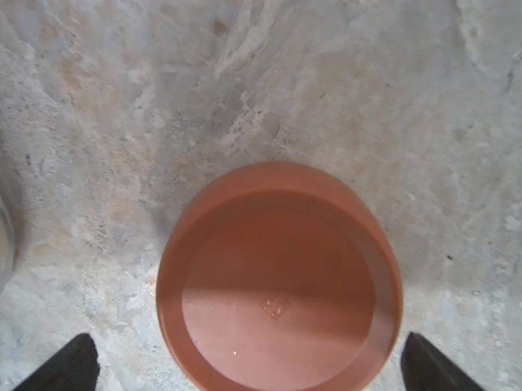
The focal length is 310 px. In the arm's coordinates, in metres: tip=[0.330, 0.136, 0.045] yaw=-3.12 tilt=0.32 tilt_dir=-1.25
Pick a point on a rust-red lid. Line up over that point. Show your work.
Rust-red lid: at (280, 294)
Where the gripper would land: (245, 347)
Gap right in the image: about 0.009 m
Gap up in the image: about 0.020 m
Image right, in the arm's axes = (cos(yaw), sin(yaw)) = (cos(-3.12), sin(-3.12)) = (-1.000, -0.022)
Image up, in the arm's axes = (-sin(yaw), cos(yaw)) = (0.022, -1.000)
Move = gap right * image right + gap up * image up = 0.009 * (-1.000, -0.022) + 0.020 * (0.022, -1.000) = (-0.009, -0.020) m
Target = tip + move = (0.330, 0.136) + (-0.009, -0.020) = (0.321, 0.116) m
Distance to move = sqrt((-0.009)^2 + (-0.020)^2) = 0.022 m
Already lined up (within 0.02 m)? 0.022 >= 0.02, so no
